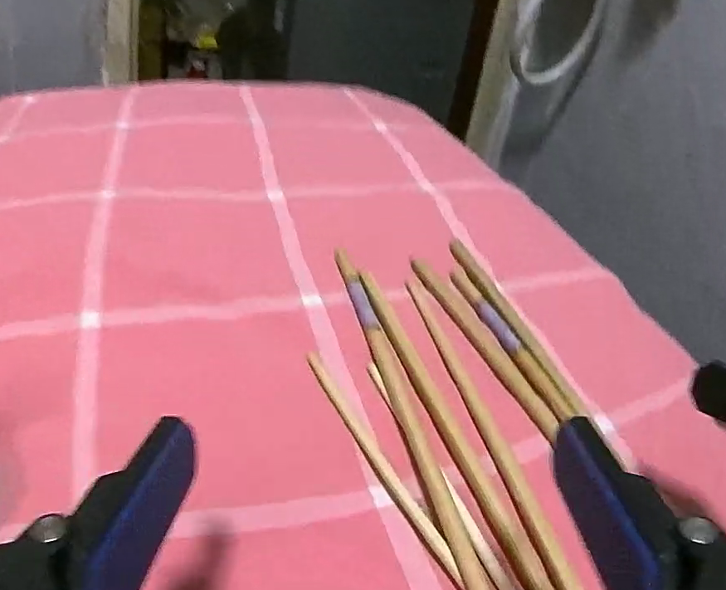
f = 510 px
| pixel <300, 305> z distance from camera (centimeters) | 24.4 |
| camera distance pixel <333, 31> minus pixel <303, 95> (centimeters) | 63.7 |
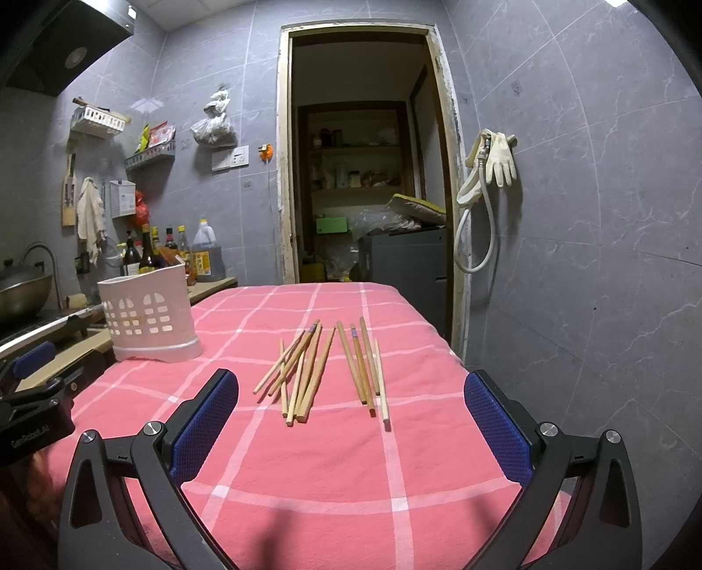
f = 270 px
| pixel <491, 180> z distance from camera (centimeters) | 72.4 |
| camera distance pixel <417, 193> minus pixel <544, 123> (centimeters) | 160.0 |
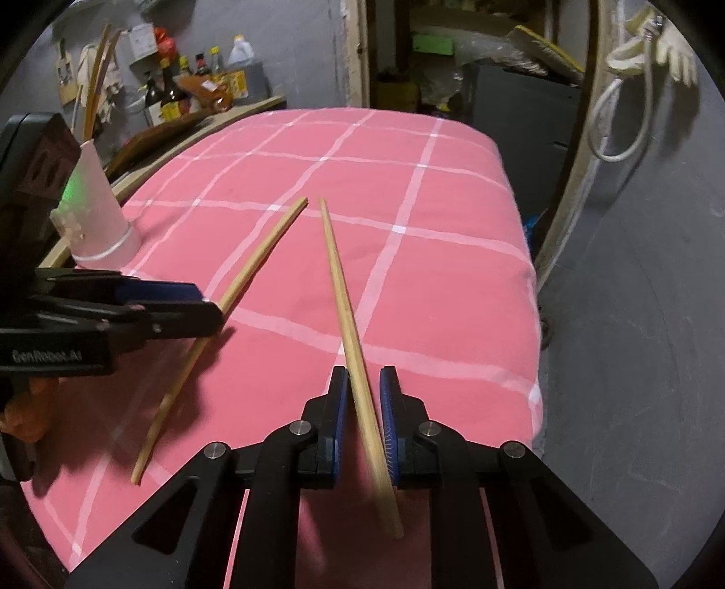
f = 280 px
| pixel <454, 344> z distance from camera (centimeters) | 13.5 |
| camera distance pixel <395, 143> minus pixel <502, 405> (centimeters) | 18.0 |
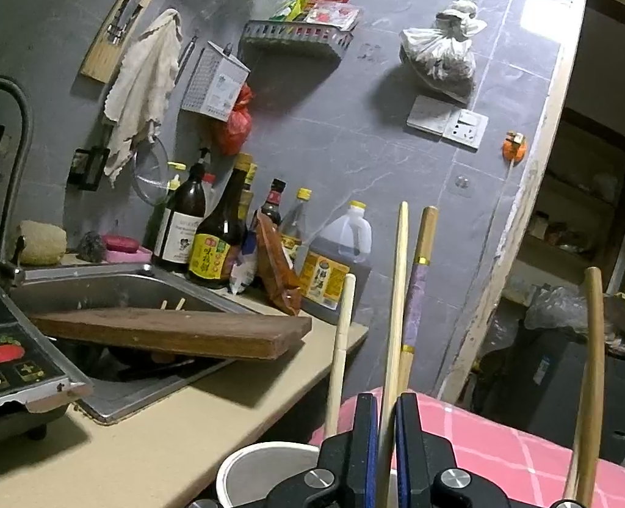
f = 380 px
| pixel <93, 331> z distance from camera (centimeters) | 35.4 |
| camera distance pixel <441, 62> minus pixel <120, 378> (centimeters) | 37.8 |
